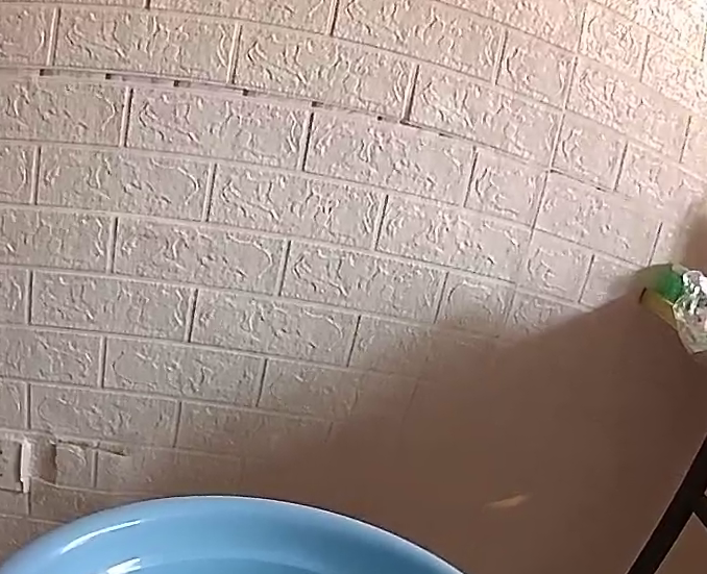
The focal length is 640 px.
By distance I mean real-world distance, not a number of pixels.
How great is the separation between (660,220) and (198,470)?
73.1 centimetres

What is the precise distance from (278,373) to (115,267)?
239 millimetres

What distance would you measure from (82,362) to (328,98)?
17.05 inches

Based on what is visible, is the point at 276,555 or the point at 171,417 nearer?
the point at 276,555

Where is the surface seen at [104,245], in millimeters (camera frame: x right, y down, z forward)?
(-280, -56, 701)

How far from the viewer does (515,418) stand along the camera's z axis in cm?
87.6

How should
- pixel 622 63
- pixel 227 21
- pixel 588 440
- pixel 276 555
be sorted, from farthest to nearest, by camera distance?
1. pixel 588 440
2. pixel 622 63
3. pixel 227 21
4. pixel 276 555

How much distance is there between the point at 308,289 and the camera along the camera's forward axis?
0.77m

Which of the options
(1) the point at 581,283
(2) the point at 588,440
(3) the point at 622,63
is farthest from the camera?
(2) the point at 588,440

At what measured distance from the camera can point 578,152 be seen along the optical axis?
777 millimetres

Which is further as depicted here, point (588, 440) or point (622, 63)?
point (588, 440)

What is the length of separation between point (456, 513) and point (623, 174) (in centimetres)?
54.0

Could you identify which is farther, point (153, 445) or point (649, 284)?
point (649, 284)

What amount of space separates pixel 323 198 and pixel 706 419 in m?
0.72

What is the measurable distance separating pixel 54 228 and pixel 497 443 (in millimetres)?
649

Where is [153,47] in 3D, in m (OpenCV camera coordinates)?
(-0.197, -0.272, 0.649)

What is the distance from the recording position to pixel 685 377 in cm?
91.4

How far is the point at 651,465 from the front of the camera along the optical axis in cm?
95.6

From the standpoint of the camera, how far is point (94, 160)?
0.67 meters

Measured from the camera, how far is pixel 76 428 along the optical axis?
758 millimetres

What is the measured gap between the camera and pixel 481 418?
2.842ft

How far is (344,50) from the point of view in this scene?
69.1cm

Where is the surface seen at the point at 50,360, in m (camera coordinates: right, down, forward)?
(-0.372, 0.082, 0.726)
